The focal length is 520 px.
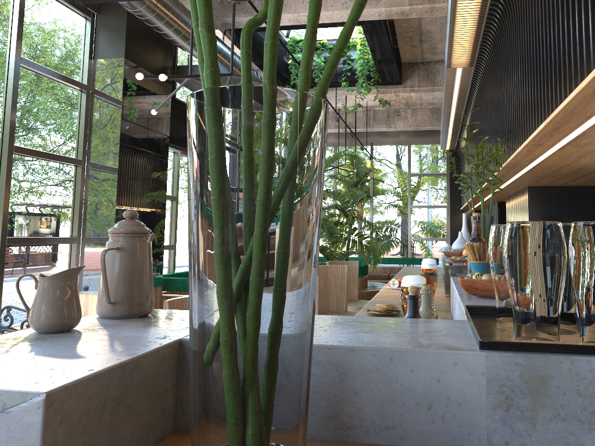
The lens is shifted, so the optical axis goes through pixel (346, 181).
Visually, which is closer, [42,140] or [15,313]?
[15,313]

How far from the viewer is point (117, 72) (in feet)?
18.3

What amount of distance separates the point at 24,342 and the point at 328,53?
9.17 meters

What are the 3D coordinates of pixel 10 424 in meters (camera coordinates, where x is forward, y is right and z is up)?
(0.59, -0.38, -0.28)

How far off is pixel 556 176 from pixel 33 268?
17.4 ft

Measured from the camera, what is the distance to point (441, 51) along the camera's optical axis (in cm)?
861

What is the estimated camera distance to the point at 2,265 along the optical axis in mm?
4446

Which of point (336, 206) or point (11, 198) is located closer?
point (11, 198)

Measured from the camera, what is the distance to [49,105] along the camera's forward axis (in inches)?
201

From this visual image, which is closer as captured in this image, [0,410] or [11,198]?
[0,410]

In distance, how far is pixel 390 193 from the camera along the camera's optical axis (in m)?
13.2

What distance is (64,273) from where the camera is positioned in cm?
95

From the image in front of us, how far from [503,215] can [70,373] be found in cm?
942

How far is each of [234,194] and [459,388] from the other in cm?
48

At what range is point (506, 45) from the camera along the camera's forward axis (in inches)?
187

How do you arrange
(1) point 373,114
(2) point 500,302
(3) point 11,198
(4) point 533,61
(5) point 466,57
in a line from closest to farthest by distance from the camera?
1. (2) point 500,302
2. (5) point 466,57
3. (4) point 533,61
4. (3) point 11,198
5. (1) point 373,114

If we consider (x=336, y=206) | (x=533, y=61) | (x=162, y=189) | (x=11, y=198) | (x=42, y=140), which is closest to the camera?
(x=533, y=61)

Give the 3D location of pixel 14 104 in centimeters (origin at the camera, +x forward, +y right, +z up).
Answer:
(459, -296, 69)

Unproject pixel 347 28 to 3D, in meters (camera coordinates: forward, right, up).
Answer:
(0.74, 0.00, 0.22)

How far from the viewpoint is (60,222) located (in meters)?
5.22

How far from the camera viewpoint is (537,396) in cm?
79

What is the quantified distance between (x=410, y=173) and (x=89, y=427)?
12.6m

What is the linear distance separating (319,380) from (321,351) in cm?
5
